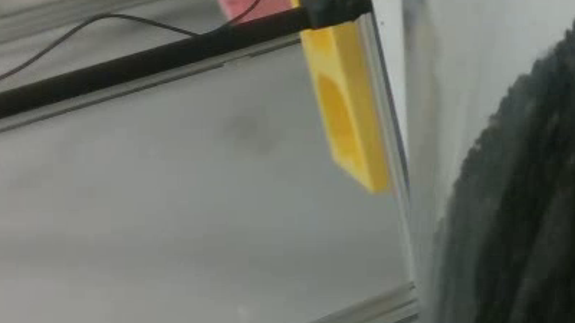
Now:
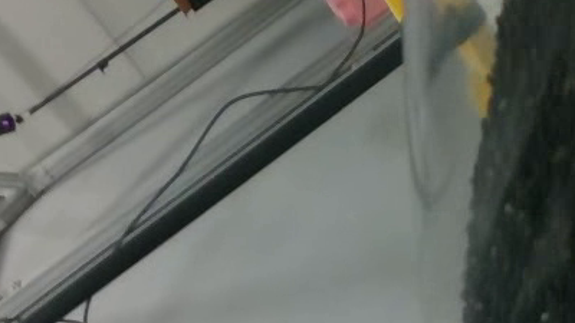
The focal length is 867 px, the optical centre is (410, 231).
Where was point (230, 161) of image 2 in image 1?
[82, 66]
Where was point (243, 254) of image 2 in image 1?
[51, 205]
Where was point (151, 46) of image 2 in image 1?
out of view
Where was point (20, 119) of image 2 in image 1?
out of view
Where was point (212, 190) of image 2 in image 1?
[53, 88]
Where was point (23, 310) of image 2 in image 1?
out of view
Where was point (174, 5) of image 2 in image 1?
out of view
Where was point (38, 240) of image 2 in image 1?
out of view
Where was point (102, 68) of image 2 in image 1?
out of view
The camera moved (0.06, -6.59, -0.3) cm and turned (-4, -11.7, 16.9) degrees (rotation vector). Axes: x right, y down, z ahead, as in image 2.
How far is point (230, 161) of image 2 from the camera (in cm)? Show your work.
Same point in image 1: (82, 66)
Lens distortion: small
Corrected for the turn = (82, 66) rotated by (4, 11.7, -16.9) degrees = (227, 88)
Disparity in y = 88 - 161 = -73 px
Pixels from centre = 88 - 231 = -143 px
Depth = (focal length · move down - pixels from centre · move ahead) / disparity = (867 · (-6.59) - (-143) · (-0.3)) / (-73) = (-5713.53 - 42.9) / (-73) = -5756.43 / (-73) = 78.9 cm
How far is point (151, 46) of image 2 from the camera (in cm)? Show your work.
Same point in image 1: out of view, so can't triangulate
Depth by eye ≈ 329.0 cm
